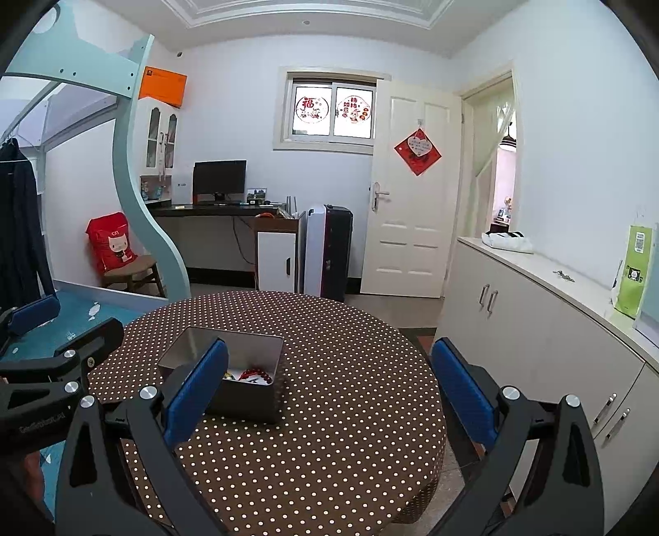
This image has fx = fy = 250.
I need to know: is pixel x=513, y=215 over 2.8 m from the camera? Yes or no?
No.

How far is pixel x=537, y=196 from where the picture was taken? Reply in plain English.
Roughly 1.06 m from the viewpoint.

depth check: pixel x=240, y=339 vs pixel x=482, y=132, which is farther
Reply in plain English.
Probably pixel x=482, y=132.

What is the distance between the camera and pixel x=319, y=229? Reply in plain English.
Estimated at 1.82 m.

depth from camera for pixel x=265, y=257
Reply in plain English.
The camera is 1.73 m from pixel x=265, y=257.

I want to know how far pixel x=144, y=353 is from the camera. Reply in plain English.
The camera is 0.33 m from pixel x=144, y=353.

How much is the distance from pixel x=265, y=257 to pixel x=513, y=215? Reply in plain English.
~1.71 m

